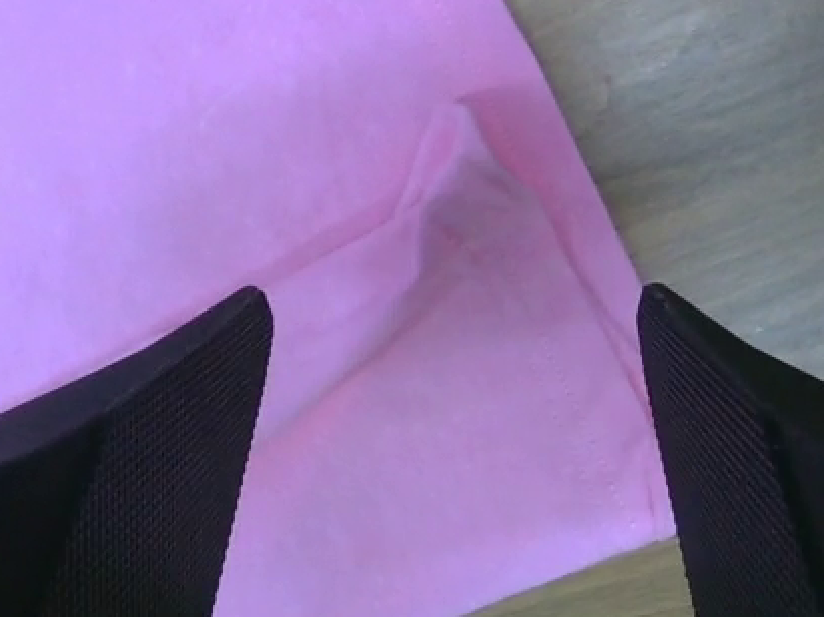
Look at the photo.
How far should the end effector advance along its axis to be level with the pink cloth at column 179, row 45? 8.6 centimeters
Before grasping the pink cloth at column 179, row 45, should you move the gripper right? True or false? false
